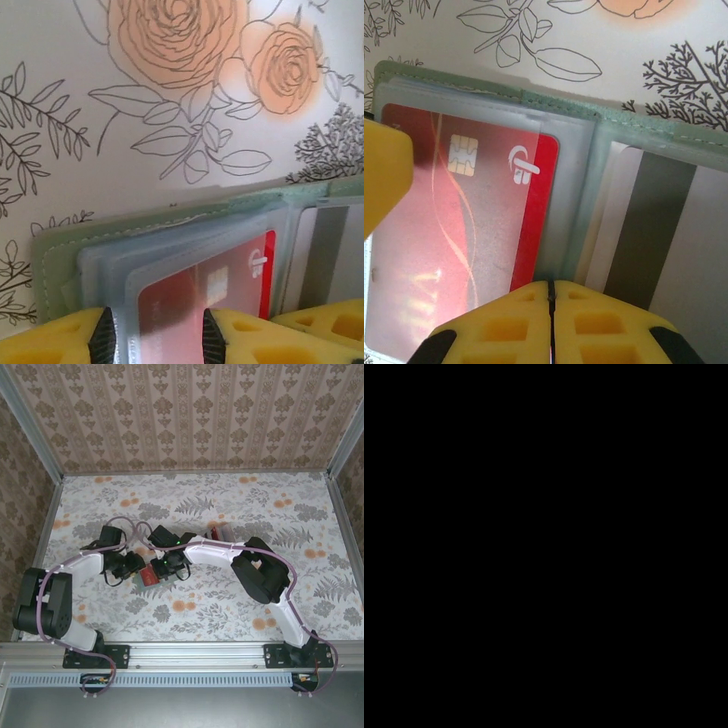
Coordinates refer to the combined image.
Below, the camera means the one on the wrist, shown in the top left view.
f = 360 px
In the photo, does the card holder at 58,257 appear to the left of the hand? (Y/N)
Y.
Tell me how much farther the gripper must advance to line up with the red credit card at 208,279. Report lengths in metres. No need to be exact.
0.01 metres.
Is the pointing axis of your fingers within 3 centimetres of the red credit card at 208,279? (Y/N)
Y.
